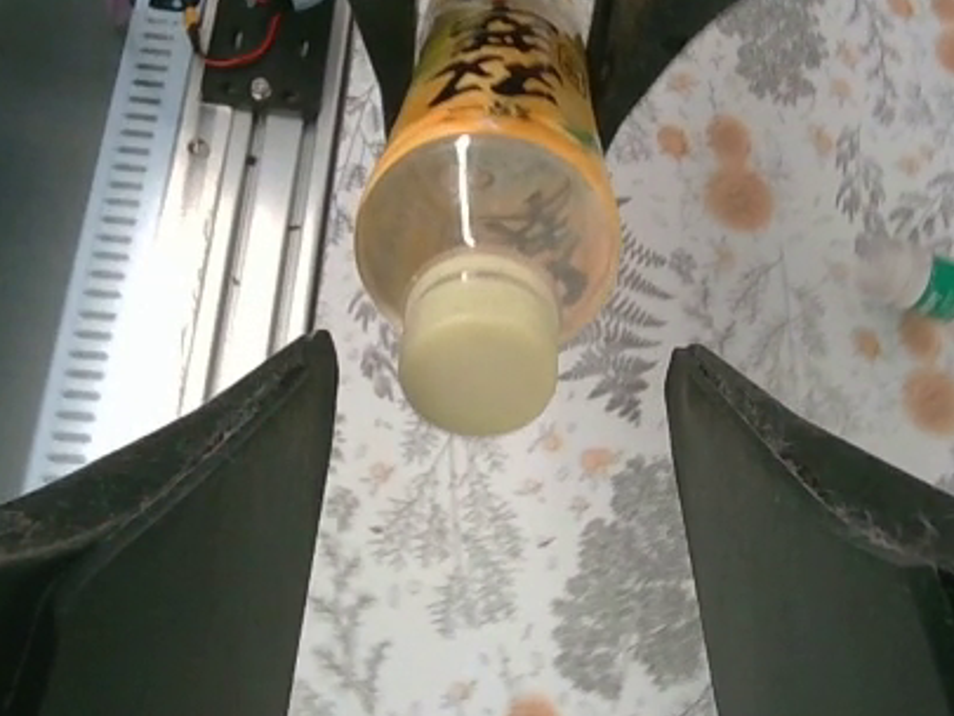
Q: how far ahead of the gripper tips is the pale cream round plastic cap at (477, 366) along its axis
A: Along where the gripper points, the separation between its tips and the pale cream round plastic cap at (477, 366) is 0.4 inches.
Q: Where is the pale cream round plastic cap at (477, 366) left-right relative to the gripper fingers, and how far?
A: Centering the tool tip on the pale cream round plastic cap at (477, 366) calls for a sideways translation of 0.2 inches to the left.
